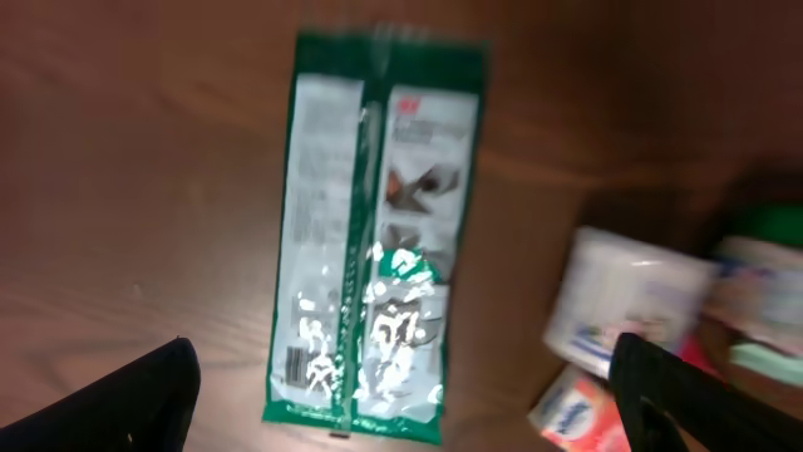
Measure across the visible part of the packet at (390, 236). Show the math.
Actual span: about 13.1 cm
Edge pixels: (281, 224), (458, 244)
Span in pixels = sqrt((458 - 281)^2 + (244 - 224)^2) = 178 px
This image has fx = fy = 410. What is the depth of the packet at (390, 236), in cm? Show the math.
Depth = focal length * actual span / span in pixels = 410 * 13.1 / 178 = 30.2 cm
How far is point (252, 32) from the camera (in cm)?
29.9
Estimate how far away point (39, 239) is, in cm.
31.6
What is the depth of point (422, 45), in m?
0.294
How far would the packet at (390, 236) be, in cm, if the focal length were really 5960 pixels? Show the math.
Depth = focal length * actual span / span in pixels = 5960 * 13.1 / 178 = 438.6 cm
